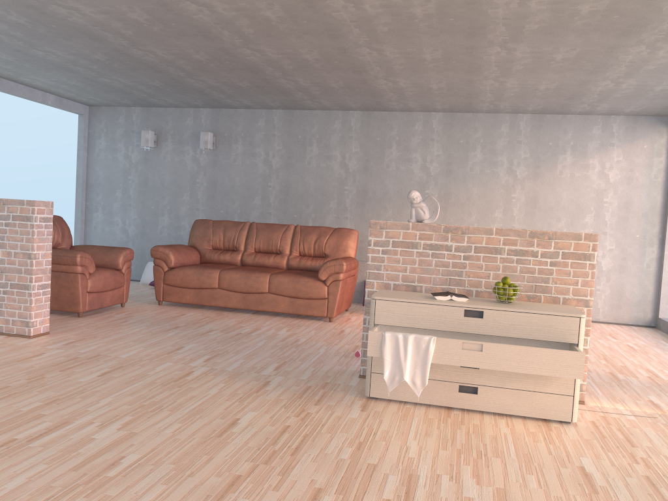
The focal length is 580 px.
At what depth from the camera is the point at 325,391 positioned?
11.5 ft

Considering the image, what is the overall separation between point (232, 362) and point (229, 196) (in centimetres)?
420

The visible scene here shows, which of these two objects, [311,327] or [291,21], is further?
[311,327]

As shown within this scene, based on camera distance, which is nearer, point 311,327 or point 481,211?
point 311,327

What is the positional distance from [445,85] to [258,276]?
2.73 metres

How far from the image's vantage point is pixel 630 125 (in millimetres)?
6790

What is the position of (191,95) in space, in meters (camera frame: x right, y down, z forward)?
(-1.76, -1.91, 7.14)

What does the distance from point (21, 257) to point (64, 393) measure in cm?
170

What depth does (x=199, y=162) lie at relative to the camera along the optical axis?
8.01 meters

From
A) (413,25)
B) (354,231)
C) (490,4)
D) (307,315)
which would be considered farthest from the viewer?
(354,231)

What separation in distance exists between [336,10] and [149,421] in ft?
9.41

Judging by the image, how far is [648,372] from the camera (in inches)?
178

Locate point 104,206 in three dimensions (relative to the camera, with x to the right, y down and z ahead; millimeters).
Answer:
(-3311, -636, 8353)

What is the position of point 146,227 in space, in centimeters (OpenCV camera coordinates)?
(-267, -33, 822)

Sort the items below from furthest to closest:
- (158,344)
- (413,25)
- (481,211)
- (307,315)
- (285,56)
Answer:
(481,211) > (307,315) > (285,56) > (158,344) > (413,25)

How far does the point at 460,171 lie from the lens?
7237 millimetres

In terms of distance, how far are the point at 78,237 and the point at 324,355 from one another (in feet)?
17.8

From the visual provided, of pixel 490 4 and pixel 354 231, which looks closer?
pixel 490 4

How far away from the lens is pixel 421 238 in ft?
12.3

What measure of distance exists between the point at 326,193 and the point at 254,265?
1.57m

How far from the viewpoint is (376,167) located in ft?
24.5

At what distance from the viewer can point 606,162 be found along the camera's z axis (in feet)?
22.5

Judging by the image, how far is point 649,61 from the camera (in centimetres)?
467
